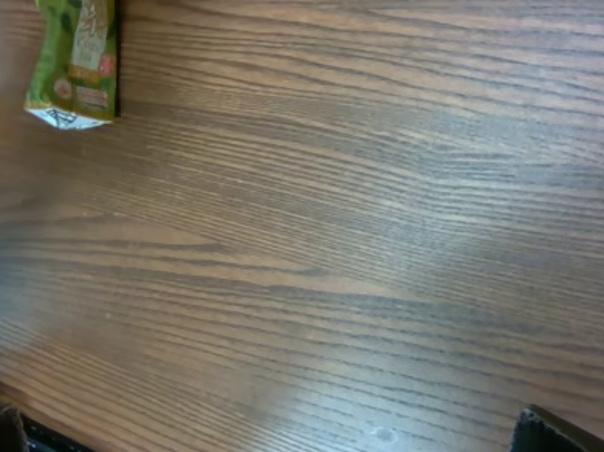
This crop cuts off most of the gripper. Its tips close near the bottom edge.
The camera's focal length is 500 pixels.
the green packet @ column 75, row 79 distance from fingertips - 33 cm
